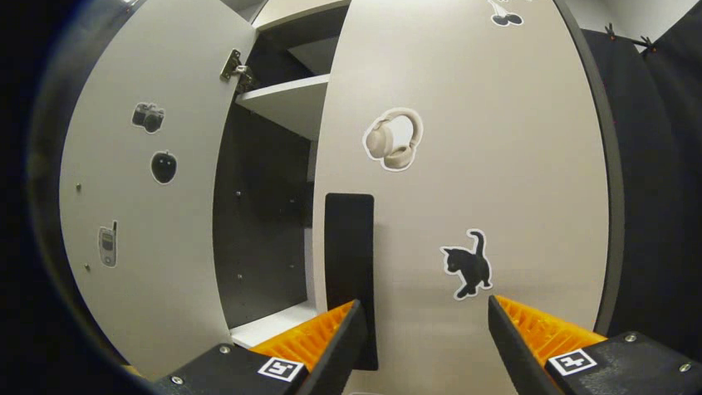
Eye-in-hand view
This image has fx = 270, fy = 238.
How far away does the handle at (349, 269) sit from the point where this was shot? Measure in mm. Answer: approximately 194mm
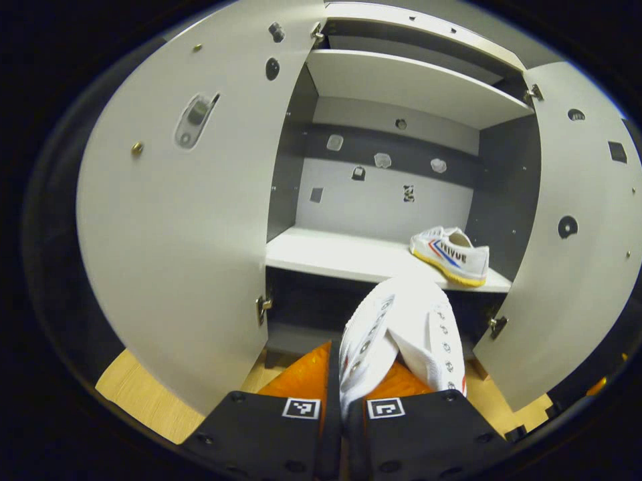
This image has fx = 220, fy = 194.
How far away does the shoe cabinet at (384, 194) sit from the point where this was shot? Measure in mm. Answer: approximately 550mm
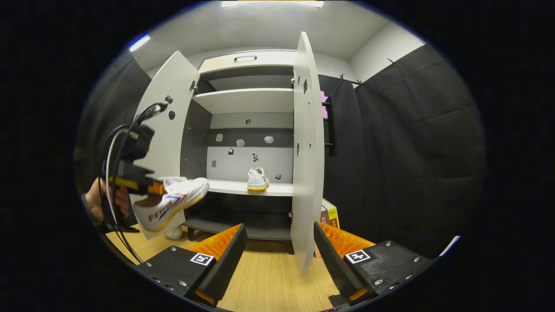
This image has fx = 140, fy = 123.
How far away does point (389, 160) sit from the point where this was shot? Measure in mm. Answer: approximately 698mm
